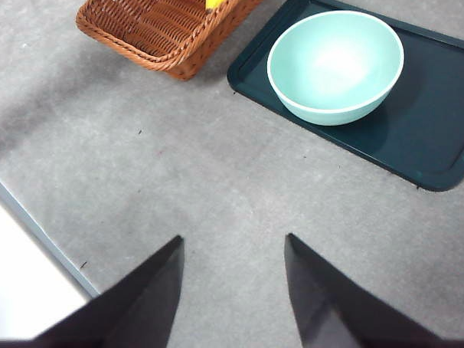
Question: Select the object farther from the gripper's fingertips: the basket at (152, 21) or the teal bowl at (336, 64).
Answer: The basket

Question: Toward the dark tray at (416, 136), does the teal bowl at (336, 64) need to move up or down in the image?
Answer: Down

Question: Which sideways direction is away from the dark tray at (416, 136) for the gripper, left or right?
Answer: Left

